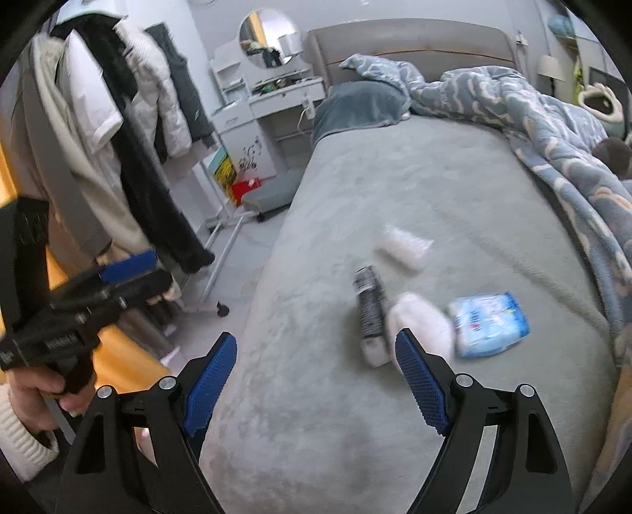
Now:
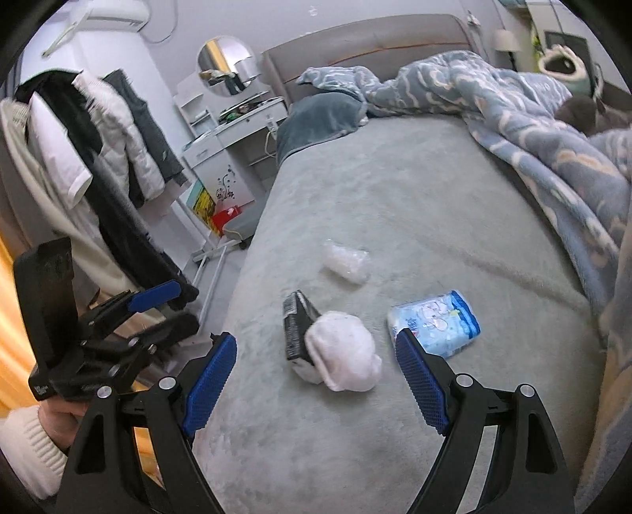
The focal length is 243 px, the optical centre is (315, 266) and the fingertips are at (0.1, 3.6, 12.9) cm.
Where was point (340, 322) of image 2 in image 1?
[424, 303]
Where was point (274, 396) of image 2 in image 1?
[325, 378]
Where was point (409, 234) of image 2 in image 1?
[462, 232]
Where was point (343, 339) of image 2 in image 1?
[429, 321]
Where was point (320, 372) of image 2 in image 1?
[391, 354]
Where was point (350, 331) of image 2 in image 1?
[433, 314]
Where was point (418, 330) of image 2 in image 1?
[479, 322]
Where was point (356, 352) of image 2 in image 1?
[440, 335]
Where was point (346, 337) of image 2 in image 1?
[432, 320]
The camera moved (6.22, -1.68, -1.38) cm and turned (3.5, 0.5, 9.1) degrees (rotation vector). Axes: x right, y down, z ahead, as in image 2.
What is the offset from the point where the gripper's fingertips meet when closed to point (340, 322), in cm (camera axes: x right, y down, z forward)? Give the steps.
Match in image 1: (424, 303)
Lens distortion: too large to triangulate
Depth ≈ 17.4 cm
Right of the camera = (x - centre x) · depth / focal length = (340 - 315) · 17.4 / 243 = 1.8 cm
Down from the camera = (y - centre y) · depth / focal length = (322 - 266) · 17.4 / 243 = 4.0 cm
From the fingertips = (right, down, depth) - fingertips = (1.8, 4.0, 17.4) - (0.1, 3.6, 12.9) = (1.7, 0.4, 4.5) cm
Between the fingers? no
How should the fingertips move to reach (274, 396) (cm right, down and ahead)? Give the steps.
Match in image 1: (325, 378)
Lens distortion: too large to triangulate
Depth ≈ 20.6 cm
Right of the camera ≈ -3.9 cm
Down from the camera ≈ 12.5 cm
From the fingertips = (right, down, depth) - fingertips = (-3.9, 12.5, 20.6) - (0.1, 3.6, 12.9) = (-4.0, 8.9, 7.7) cm
Between the fingers? no
